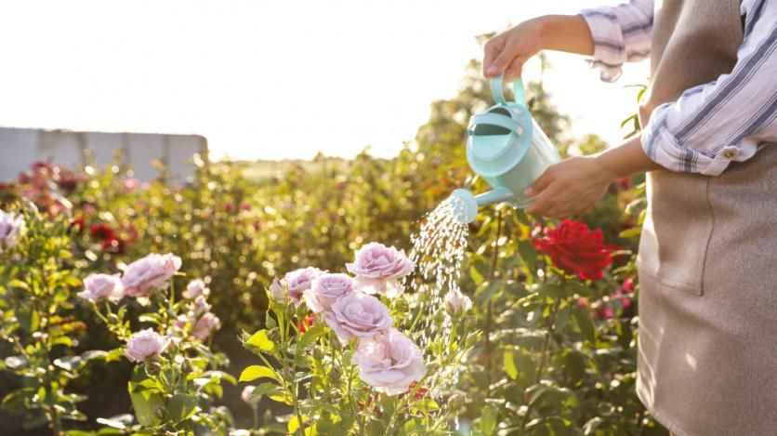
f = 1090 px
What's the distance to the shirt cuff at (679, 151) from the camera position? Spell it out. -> Five feet.
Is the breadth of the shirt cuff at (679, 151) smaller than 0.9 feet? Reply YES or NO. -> YES.
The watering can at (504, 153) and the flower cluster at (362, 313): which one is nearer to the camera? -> The flower cluster.
